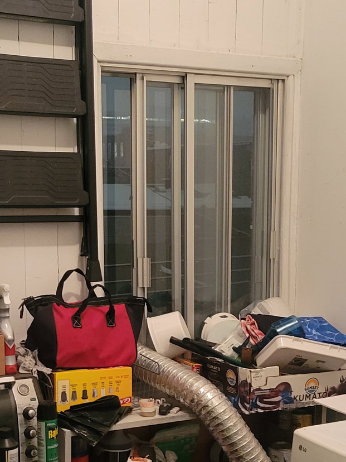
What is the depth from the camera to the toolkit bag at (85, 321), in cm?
283.8
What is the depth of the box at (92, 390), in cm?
282.6
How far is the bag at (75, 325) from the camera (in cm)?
283.8
